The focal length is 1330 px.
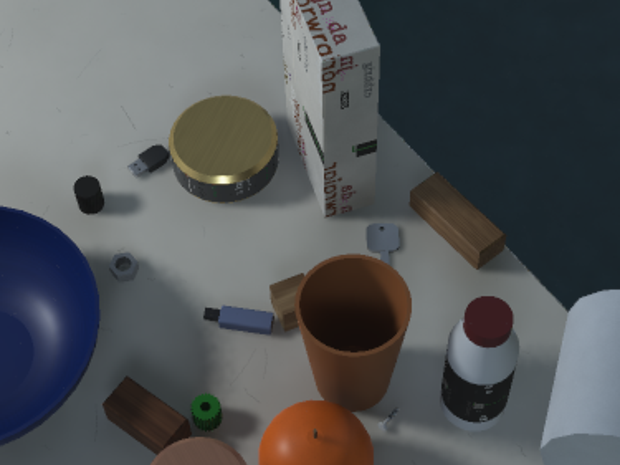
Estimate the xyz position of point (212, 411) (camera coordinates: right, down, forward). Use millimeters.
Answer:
(-68, 124, 926)

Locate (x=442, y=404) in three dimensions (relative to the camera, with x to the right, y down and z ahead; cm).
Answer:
(9.2, 12.0, 94.0)

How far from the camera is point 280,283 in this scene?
0.971 meters

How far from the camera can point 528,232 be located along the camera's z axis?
206.9 centimetres

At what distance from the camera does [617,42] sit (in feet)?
7.415

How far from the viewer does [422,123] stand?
218.2 centimetres

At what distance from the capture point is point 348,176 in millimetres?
992

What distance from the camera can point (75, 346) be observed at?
0.954 m

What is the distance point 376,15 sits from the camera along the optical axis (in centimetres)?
230.5

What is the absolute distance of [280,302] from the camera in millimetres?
963
